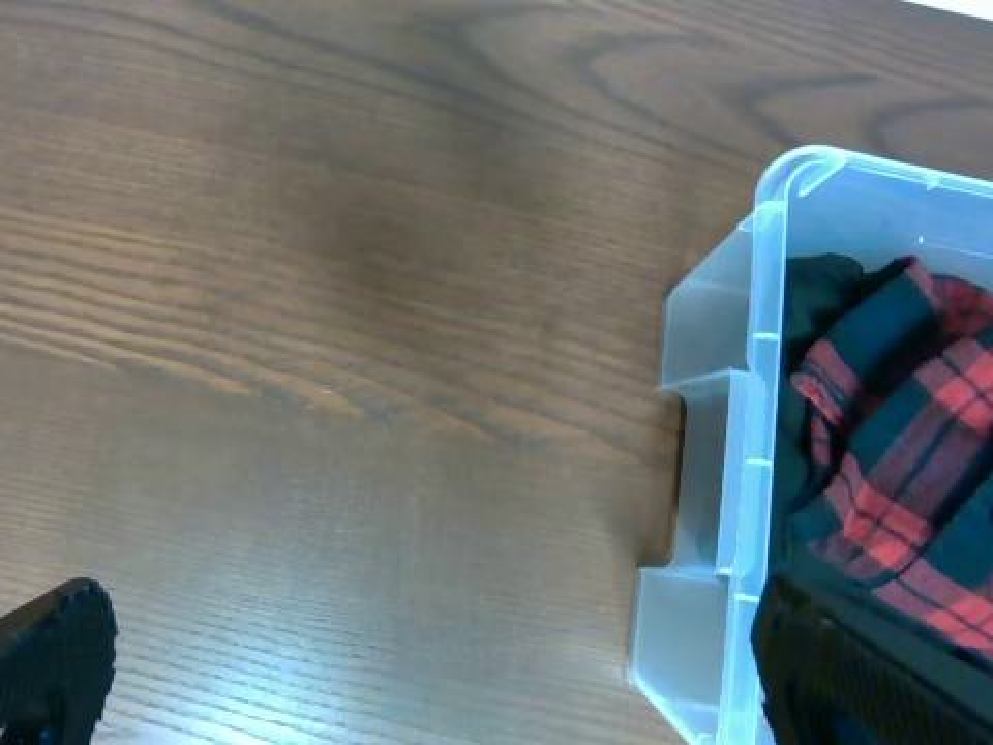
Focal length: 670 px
What does the arm have to do, in the gripper's frame, to bring its fingertips to the container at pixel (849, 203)? No need to be exact. Don't use digits.
Answer: twenty centimetres right, then one centimetre up, then twenty-four centimetres forward
fingertips to the plaid garment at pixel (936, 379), forward component along the approach axis only? No need to be exact. Don't use digits.
Answer: nineteen centimetres
Is the plaid garment further left than the gripper is? Reply YES or NO.
Answer: NO
